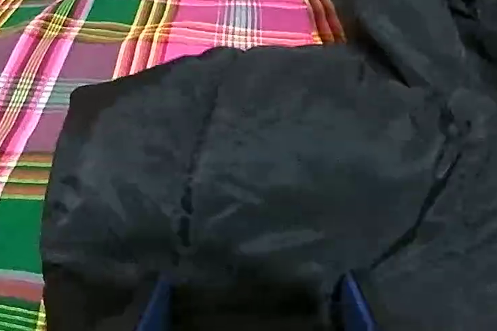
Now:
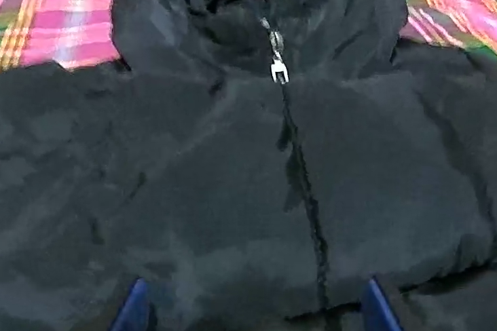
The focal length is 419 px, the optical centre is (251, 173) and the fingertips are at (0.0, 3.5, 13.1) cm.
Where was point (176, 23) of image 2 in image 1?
[444, 20]
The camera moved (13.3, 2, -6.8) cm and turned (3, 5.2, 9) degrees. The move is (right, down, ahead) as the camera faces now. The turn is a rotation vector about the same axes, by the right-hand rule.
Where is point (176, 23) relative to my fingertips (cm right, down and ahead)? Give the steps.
Match in image 1: (444, 20)
Lens distortion: too large to triangulate
Depth by eye ≈ 29.6 cm
Right of the camera ≈ -5.6 cm
Down from the camera ≈ -11.3 cm
From the fingertips = (right, down, depth) − fingertips = (-5.6, -11.3, 29.6) − (0.0, 3.5, 13.1) = (-5.6, -14.8, 16.5) cm
Would the fingertips close on that exact spot? no
